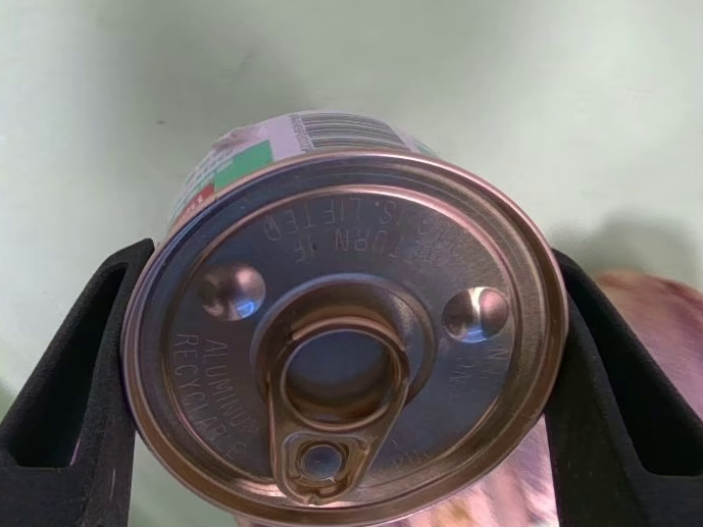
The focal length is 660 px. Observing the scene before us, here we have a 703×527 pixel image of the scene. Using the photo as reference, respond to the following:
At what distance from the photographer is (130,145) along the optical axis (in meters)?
0.17

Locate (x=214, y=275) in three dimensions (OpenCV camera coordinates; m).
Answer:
(-0.019, 0.002, 0.092)

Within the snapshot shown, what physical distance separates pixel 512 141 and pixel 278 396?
125mm

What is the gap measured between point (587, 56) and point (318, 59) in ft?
0.24

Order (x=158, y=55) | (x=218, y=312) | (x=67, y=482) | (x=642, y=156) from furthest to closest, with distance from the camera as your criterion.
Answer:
1. (x=642, y=156)
2. (x=158, y=55)
3. (x=218, y=312)
4. (x=67, y=482)

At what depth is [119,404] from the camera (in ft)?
0.30

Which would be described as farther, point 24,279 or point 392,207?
point 24,279

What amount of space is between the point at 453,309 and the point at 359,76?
10.0 cm

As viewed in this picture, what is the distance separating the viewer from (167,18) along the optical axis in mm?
168

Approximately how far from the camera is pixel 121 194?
17.9 cm

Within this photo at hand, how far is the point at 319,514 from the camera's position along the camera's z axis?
110 millimetres

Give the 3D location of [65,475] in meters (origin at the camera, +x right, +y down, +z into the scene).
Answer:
(-0.034, 0.025, 0.074)

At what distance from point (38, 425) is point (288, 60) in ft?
0.40

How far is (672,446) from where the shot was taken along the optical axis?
0.09 m

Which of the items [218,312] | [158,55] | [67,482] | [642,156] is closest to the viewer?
[67,482]

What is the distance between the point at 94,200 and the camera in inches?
7.01

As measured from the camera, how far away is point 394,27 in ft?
0.59

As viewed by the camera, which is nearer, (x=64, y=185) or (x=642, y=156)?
(x=64, y=185)

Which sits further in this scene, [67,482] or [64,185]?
[64,185]

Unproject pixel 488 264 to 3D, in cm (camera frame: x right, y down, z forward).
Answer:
(1.9, 0.0, 9.8)

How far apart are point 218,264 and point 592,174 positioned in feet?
0.47

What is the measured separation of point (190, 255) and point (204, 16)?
4.00 inches

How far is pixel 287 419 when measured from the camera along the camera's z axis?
0.10 meters
